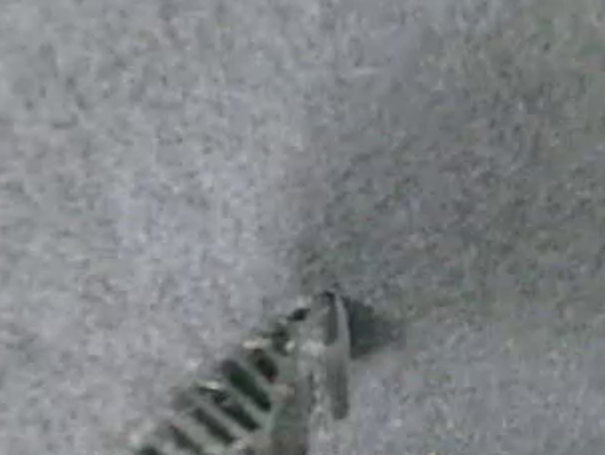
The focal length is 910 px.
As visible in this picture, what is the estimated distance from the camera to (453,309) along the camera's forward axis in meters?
0.119

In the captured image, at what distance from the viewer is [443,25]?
0.104 meters

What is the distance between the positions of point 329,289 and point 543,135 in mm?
34

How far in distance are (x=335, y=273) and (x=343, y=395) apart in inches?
0.65

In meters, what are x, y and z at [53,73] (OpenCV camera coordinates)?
(-0.029, -0.018, 0.110)

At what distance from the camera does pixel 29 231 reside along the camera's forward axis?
0.119 metres

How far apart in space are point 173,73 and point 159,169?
0.041 feet

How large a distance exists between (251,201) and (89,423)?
0.134ft

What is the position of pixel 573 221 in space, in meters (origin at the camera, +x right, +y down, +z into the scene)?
(0.034, -0.001, 0.112)

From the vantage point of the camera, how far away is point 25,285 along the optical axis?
4.82 inches

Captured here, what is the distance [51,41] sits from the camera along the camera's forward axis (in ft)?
0.357

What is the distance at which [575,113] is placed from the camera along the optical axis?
0.107 metres

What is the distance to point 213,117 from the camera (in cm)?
11.1

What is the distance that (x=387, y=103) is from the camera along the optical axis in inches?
4.26

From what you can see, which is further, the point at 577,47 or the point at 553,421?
the point at 553,421

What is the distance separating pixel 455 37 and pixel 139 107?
0.126 feet

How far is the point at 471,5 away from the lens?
10.2 cm

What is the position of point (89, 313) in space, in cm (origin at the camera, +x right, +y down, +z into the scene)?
(-2.7, 1.1, 12.3)
